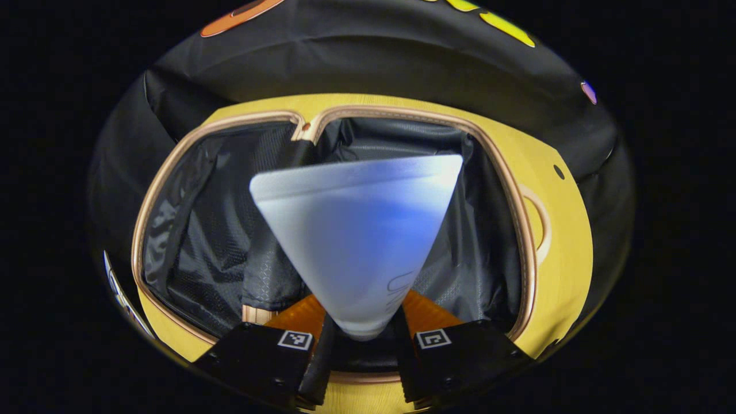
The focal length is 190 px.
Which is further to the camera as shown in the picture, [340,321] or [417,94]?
[417,94]

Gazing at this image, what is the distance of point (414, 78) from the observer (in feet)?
0.779

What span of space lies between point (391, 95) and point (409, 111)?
14.9 centimetres

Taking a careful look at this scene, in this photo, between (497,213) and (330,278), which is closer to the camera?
(330,278)

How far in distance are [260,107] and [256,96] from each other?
0.138ft

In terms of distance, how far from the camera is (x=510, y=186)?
0.475ft

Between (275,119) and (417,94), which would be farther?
(417,94)

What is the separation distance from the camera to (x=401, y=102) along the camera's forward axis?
0.949 feet

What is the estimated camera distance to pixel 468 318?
14.6 centimetres

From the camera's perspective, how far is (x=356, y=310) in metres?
0.079

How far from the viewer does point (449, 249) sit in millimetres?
180

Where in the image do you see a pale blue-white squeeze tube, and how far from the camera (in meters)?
(357, 230), 0.048 meters

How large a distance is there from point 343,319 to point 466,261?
14.9 centimetres

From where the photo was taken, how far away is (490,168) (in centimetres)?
17.4

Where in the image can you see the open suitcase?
(563,247)

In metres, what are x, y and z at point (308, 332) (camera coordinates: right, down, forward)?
(-0.030, 0.072, 0.070)

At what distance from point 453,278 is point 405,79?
0.356 metres

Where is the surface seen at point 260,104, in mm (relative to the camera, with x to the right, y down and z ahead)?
(-225, -250, 273)

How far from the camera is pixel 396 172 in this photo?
0.043m
